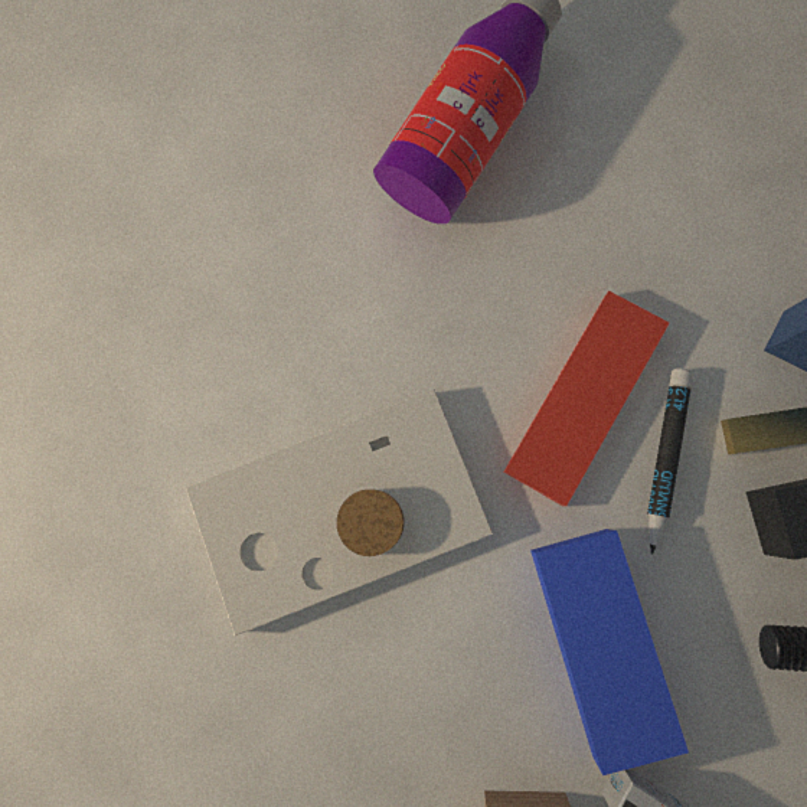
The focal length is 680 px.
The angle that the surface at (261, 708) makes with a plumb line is 90 deg.
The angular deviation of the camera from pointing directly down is 9 deg.
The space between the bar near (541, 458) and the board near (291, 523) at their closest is 17 millimeters.
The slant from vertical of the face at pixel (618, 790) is 1 deg.
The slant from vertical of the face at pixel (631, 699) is 90 deg.
